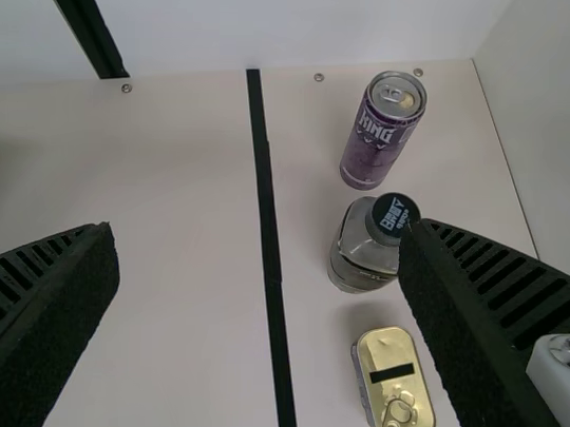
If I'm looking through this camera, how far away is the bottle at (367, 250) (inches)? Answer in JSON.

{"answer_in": 13.3}

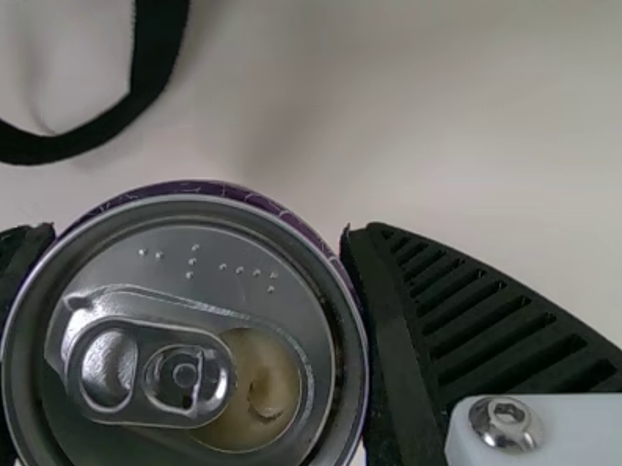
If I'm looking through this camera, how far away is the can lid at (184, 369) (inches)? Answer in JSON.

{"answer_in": 3.4}

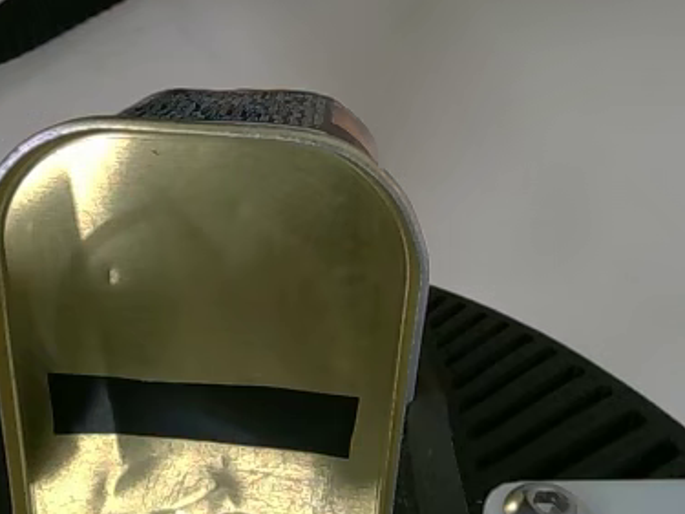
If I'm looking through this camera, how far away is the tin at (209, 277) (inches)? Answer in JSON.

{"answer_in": 3.5}

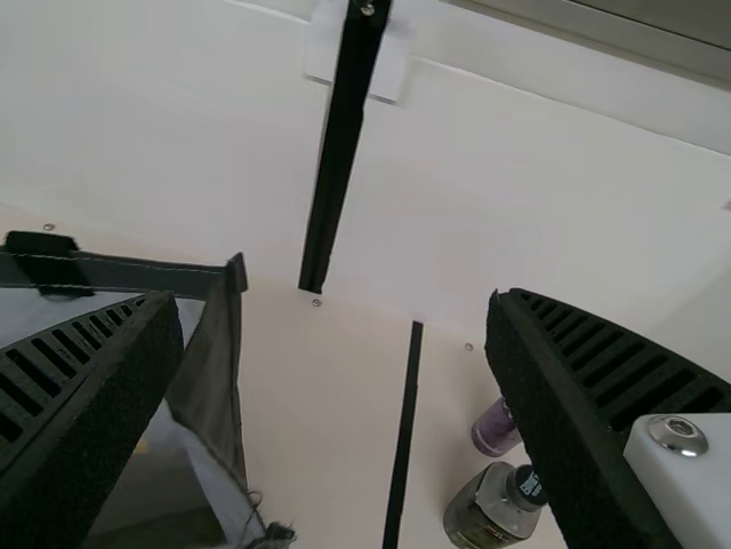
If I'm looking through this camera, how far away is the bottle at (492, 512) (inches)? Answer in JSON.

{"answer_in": 17.6}

